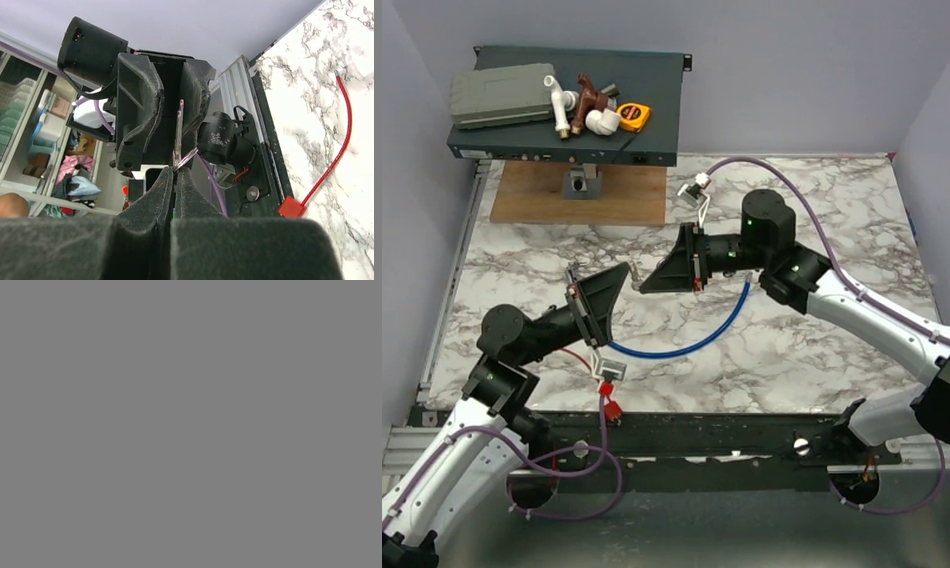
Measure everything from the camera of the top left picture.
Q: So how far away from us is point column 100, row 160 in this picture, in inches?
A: Roughly 90.5 in from the viewpoint.
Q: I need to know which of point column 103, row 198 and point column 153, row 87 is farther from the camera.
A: The farther one is point column 103, row 198.
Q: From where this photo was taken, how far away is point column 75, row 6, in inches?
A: Around 22.2 in.
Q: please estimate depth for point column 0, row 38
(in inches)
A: Roughly 23.5 in from the viewpoint.
